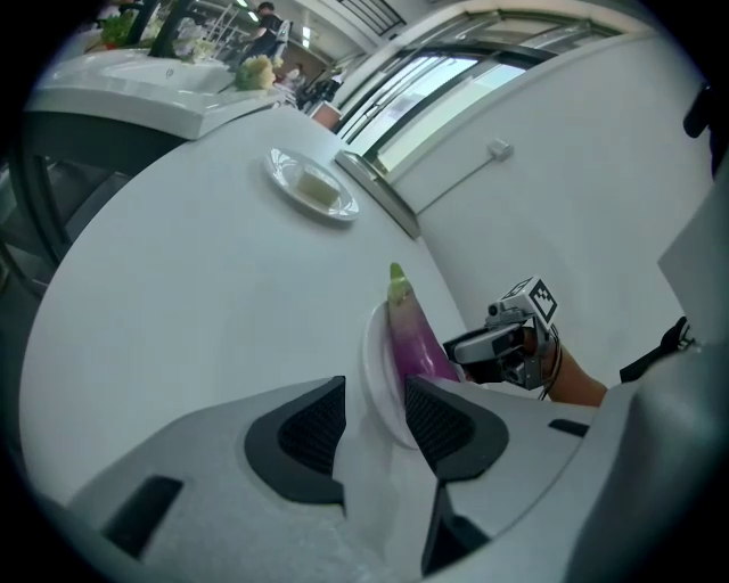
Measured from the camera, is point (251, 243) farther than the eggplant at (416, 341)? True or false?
false
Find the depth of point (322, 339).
12.1cm
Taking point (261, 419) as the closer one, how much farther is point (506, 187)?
45.8cm
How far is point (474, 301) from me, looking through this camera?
56.3cm
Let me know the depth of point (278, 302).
11.0cm
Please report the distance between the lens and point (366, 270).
21.2cm
